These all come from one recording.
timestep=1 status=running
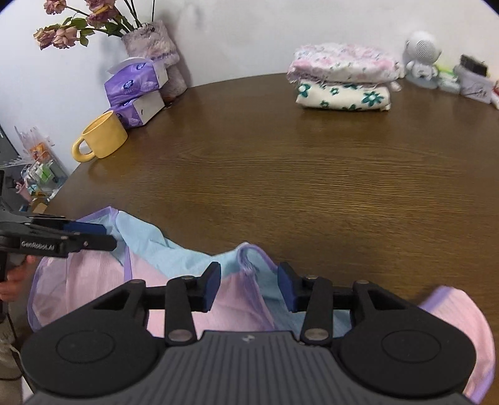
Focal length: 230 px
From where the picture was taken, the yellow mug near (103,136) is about four hundred nineteen millimetres away.
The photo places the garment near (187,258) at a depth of two hundred two millimetres.
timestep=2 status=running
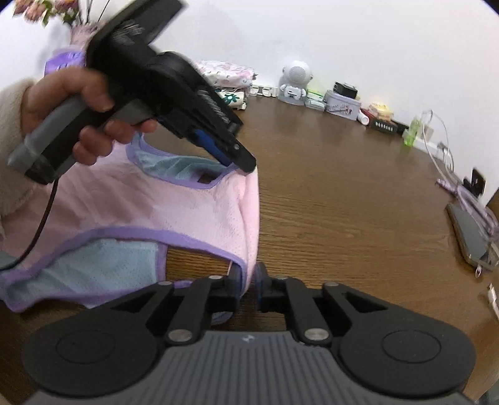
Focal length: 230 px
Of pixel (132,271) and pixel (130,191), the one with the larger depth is pixel (130,191).
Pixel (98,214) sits one hundred eighty-six millimetres from the camera.
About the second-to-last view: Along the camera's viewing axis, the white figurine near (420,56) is three hundred fourteen millimetres out.
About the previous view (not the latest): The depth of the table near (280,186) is two hundred fifty-three millimetres.
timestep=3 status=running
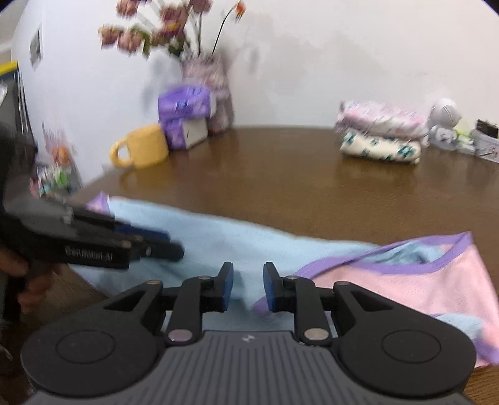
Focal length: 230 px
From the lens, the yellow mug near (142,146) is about four hundred seventy-one millimetres away.
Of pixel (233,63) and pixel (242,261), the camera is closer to pixel (242,261).
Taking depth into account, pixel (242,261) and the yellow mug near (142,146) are four hundred four millimetres apart.
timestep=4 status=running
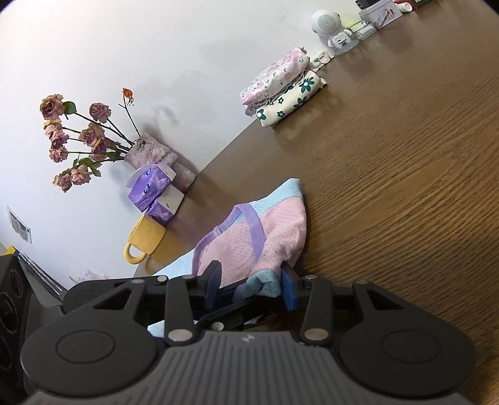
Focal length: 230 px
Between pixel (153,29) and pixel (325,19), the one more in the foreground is pixel (325,19).
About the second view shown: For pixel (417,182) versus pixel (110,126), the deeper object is pixel (417,182).
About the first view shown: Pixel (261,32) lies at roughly four hundred fifty-seven millimetres from the camera.
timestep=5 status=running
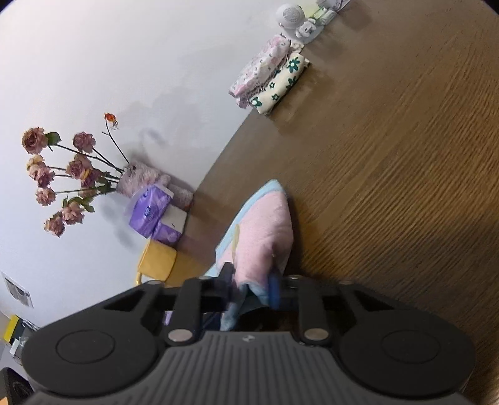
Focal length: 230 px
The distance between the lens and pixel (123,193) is six hundred sixty-four millimetres.
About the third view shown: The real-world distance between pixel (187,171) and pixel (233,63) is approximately four hundred thirty millimetres.
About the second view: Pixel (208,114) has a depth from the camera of one hundred fifty-four millimetres.
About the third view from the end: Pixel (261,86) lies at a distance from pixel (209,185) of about four hundred thirty-six millimetres.
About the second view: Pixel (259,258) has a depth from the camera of one hundred ninety millimetres.
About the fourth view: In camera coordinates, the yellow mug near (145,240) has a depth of five hundred eighty-three millimetres.
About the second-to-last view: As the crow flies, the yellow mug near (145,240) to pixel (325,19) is seven hundred forty-eight millimetres.
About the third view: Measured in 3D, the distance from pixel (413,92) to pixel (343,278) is five hundred eighty-six millimetres.
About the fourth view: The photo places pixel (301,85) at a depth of three hundred eighty-seven millimetres.
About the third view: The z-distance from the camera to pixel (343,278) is one hundred seventy-five millimetres.
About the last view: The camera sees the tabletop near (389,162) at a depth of one hundred thirty-six millimetres.
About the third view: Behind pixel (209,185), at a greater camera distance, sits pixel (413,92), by eighty-five millimetres.
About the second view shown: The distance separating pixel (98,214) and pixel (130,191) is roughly forty-three millimetres.
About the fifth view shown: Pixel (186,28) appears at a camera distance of five hundred fourteen millimetres.
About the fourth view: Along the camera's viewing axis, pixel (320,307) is seventy-one millimetres out.
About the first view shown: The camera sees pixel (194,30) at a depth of four hundred eighty-five millimetres.
